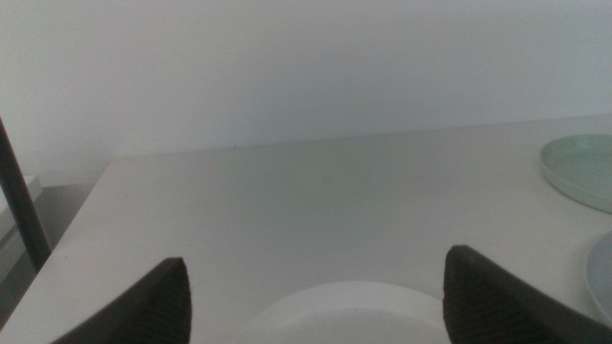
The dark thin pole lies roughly 40.9 cm from the fingertips.
